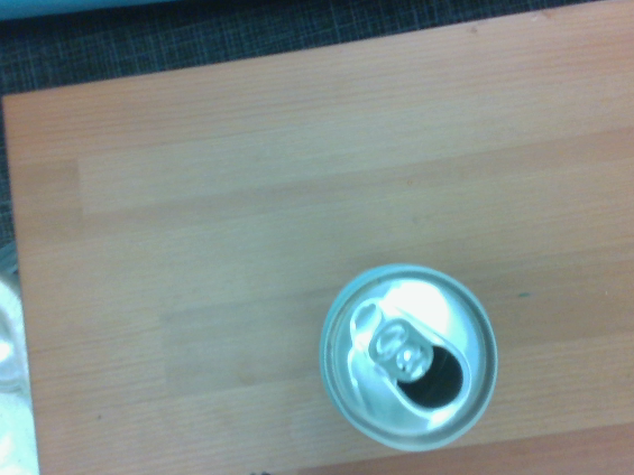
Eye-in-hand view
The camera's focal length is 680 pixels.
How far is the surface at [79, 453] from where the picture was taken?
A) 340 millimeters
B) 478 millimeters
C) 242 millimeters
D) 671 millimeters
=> A)
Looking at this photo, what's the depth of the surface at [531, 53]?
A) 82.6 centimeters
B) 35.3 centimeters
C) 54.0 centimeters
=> B)
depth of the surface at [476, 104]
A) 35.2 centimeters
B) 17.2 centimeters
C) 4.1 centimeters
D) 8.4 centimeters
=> A)
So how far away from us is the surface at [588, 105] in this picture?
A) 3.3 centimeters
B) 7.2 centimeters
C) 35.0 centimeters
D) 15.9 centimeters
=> C)
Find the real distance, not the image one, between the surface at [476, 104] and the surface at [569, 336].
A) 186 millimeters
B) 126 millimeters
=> B)
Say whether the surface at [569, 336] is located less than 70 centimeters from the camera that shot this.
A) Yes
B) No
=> A)
